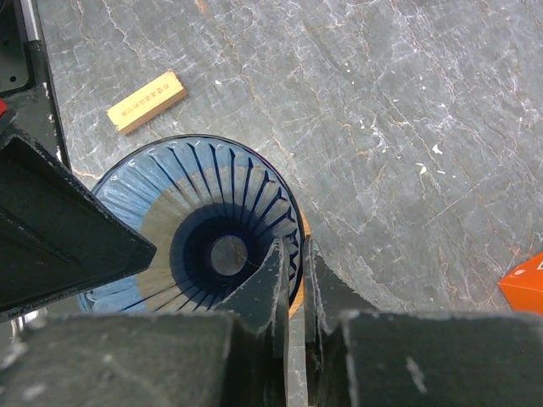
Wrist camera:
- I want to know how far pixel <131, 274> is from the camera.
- 16.5 centimeters
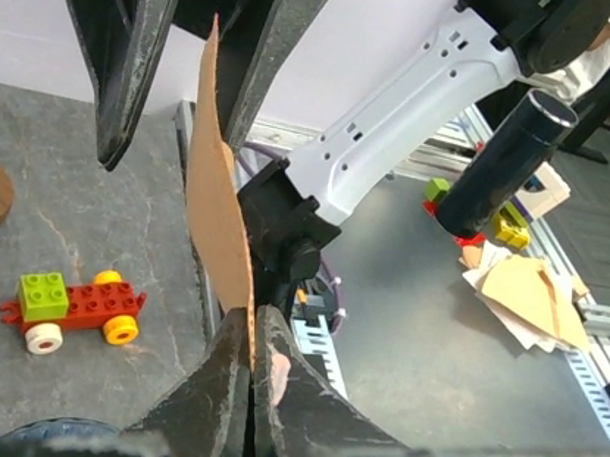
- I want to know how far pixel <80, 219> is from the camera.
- 60.9 centimeters
